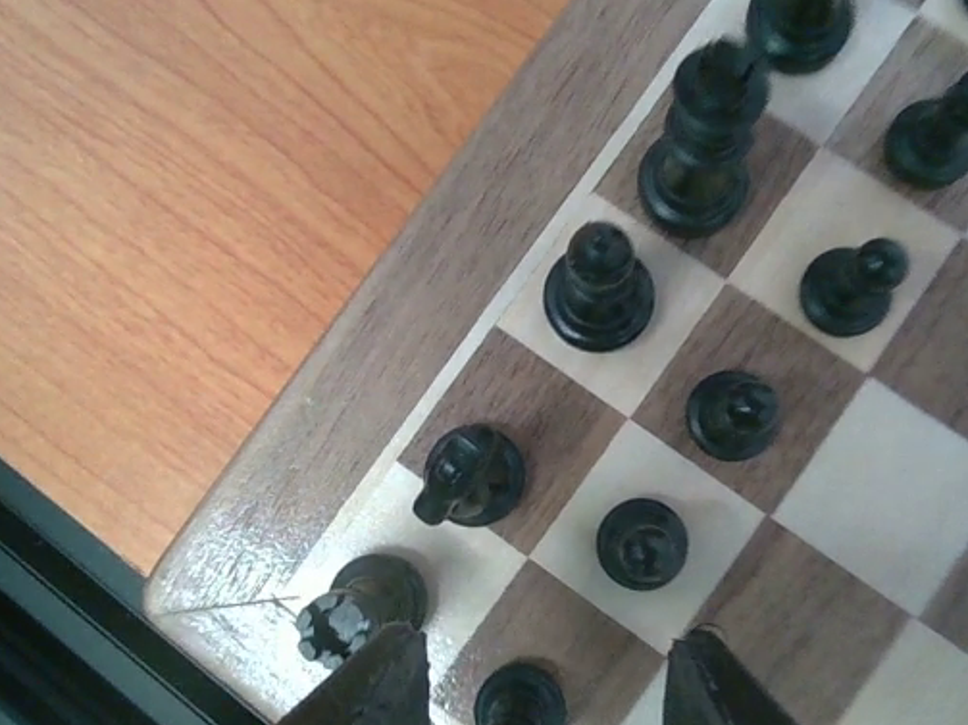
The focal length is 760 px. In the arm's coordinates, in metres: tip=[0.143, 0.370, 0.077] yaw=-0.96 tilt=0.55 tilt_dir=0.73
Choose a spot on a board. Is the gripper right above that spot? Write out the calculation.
Board: at (926, 570)
Going straight down, the gripper lands at: (570, 620)
Error right in the image ≈ 0.061 m
Error up in the image ≈ 0.009 m
Image right, in the arm's axes = (cos(yaw), sin(yaw)) = (cos(-0.96), sin(-0.96)) = (0.574, -0.819)
Image up, in the arm's axes = (-sin(yaw), cos(yaw)) = (0.819, 0.574)
Move = error right × image right + error up × image up = 0.061 × (0.574, -0.819) + 0.009 × (0.819, 0.574) = (0.042, -0.045) m
New position = tip + move = (0.143, 0.370) + (0.042, -0.045) = (0.185, 0.325) m
Distance to move = √(0.042² + (-0.045)²) = 0.062 m
Lined up (within 0.02 m)? 0.062 ≥ 0.02, so no
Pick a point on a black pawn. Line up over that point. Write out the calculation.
Black pawn: at (845, 283)
Going straight down, the gripper lands at: (570, 620)
Error right in the image ≈ 0.045 m
Error up in the image ≈ 0.055 m
Image right, in the arm's axes = (cos(yaw), sin(yaw)) = (cos(-0.96), sin(-0.96)) = (0.574, -0.819)
Image up, in the arm's axes = (-sin(yaw), cos(yaw)) = (0.819, 0.574)
Move = error right × image right + error up × image up = 0.045 × (0.574, -0.819) + 0.055 × (0.819, 0.574) = (0.071, -0.005) m
New position = tip + move = (0.143, 0.370) + (0.071, -0.005) = (0.214, 0.365) m
Distance to move = √(0.071² + (-0.005)²) = 0.071 m
Lined up to begin with (within 0.02 m)? 0.071 ≥ 0.02, so no
